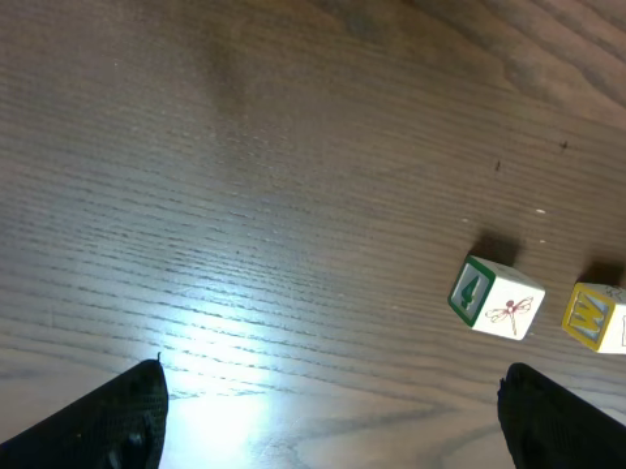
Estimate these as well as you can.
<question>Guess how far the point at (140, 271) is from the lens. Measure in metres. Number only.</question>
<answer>0.196</answer>
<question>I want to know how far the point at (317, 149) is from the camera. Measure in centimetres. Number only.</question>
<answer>19.2</answer>
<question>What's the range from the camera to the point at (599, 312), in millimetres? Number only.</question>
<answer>221</answer>
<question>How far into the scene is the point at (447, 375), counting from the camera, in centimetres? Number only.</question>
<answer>24.3</answer>
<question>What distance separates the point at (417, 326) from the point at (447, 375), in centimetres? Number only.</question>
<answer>4.1</answer>
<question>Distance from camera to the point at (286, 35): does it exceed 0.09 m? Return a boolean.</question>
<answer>true</answer>
